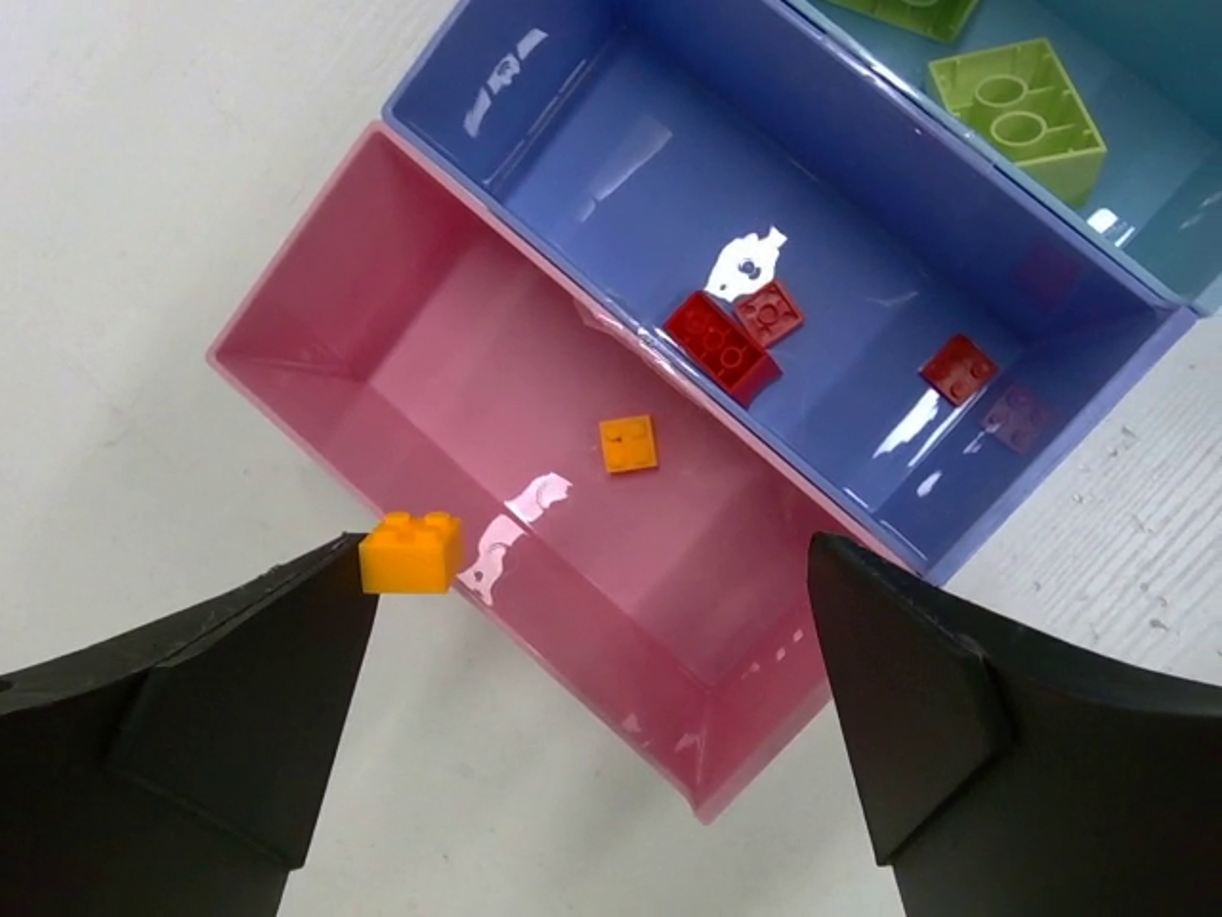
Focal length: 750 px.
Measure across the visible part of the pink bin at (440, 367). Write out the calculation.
Real span ≈ 16.4 cm
Edge pixels: (299, 228), (816, 710)
Span in pixels = sqrt((816 - 299)^2 + (710 - 228)^2) = 707 px
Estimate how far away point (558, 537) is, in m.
0.244
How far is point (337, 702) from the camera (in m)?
0.128
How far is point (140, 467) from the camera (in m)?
0.274
